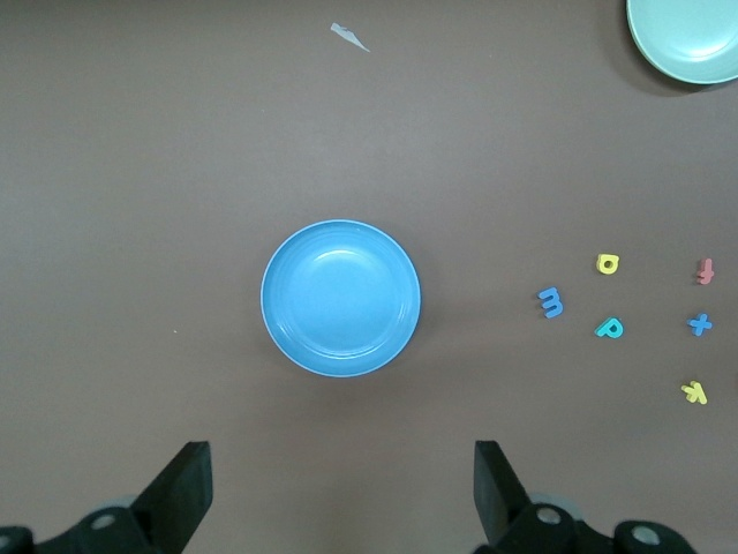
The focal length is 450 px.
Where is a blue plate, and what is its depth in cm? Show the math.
Pixel: (339, 285)
Opposite edges: (284, 242), (396, 354)
Apparent span = √((396 − 284)² + (354 − 242)²) = 158 px
Real span ≈ 19.6 cm
Distance = focal length × real span / apparent span = 450 × 19.6 / 158 = 55.8 cm
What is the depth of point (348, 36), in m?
0.538
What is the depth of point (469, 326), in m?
0.583
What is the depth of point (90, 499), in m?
0.607
